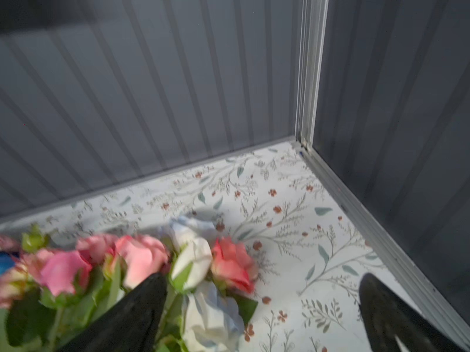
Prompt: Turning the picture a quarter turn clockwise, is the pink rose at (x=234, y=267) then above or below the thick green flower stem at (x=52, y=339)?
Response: Below

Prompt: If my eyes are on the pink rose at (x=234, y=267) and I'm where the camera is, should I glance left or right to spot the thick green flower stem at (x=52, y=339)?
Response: Left

